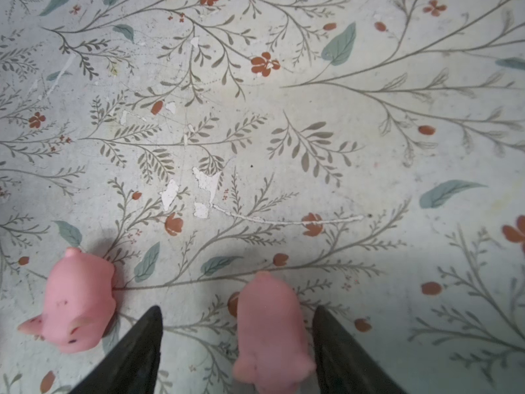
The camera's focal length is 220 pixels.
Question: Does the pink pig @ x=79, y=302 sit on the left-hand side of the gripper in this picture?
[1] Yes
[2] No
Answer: [1]

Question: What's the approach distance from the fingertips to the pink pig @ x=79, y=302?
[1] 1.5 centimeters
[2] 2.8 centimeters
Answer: [1]

